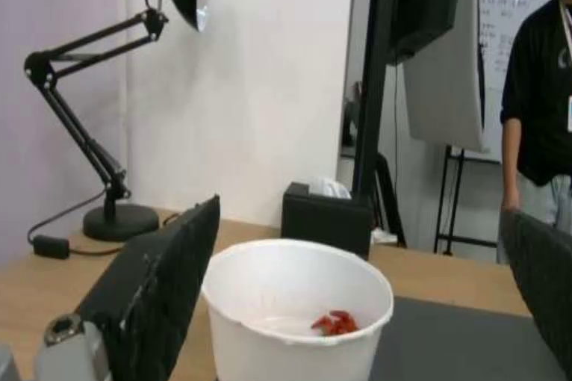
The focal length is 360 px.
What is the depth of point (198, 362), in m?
0.471
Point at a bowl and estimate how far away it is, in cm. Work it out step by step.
Location: (294, 377)
Endpoints: (209, 309), (374, 356)
Size in pixels = √((374 − 209)² + (356 − 309)²) = 172 px
True size ≈ 18.2 cm
Depth = focal length × true size ÷ size in pixels = 360 × 18.2 ÷ 172 = 38.1 cm
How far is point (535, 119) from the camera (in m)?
1.646
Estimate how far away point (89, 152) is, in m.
0.751
